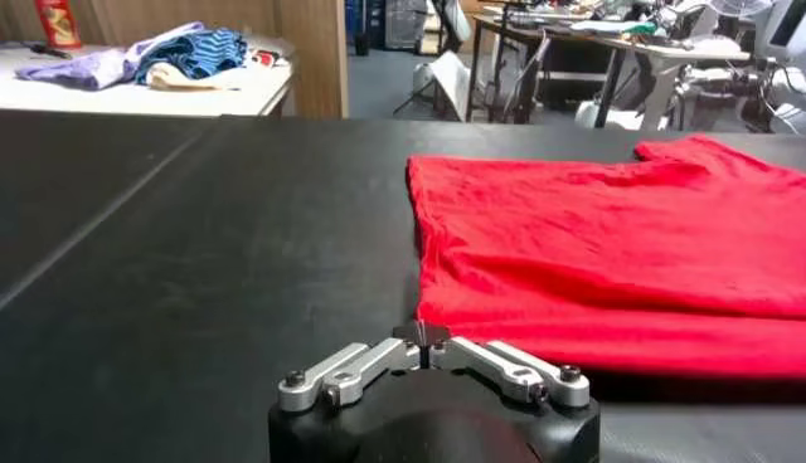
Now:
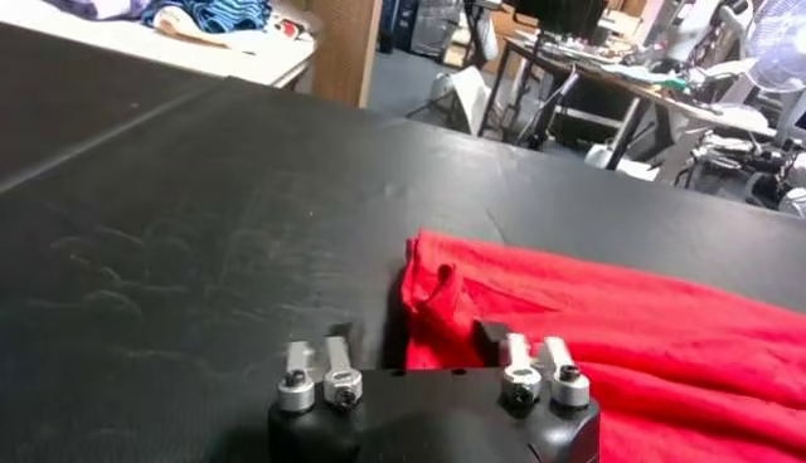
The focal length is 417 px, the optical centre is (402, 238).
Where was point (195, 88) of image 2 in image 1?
[196, 132]
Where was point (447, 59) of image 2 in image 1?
[423, 49]
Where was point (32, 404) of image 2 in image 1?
[145, 371]
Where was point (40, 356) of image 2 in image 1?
[140, 344]
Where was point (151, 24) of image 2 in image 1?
[145, 82]
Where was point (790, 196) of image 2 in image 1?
[777, 114]
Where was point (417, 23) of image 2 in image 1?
[387, 19]
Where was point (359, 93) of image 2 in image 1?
[340, 104]
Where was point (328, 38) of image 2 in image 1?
[302, 58]
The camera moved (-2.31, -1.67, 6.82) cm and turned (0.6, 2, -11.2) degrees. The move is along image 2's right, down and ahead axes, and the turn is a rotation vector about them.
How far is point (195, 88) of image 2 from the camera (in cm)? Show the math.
Same point in image 1: (196, 132)
Lens distortion: small
Corrected for the turn = (196, 132) rotated by (-0.6, -2, 11.2) degrees = (203, 95)
Disparity in x = 203 − 195 = 8 px, too small to triangulate
Depth by eye ≈ 49.3 cm
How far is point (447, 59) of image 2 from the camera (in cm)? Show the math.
Same point in image 1: (423, 49)
Lens distortion: small
Corrected for the turn = (423, 49) rotated by (-0.6, -2, 11.2) degrees = (444, 61)
Disparity in x = 444 − 447 = -3 px, too small to triangulate
Depth by eye ≈ 541.3 cm
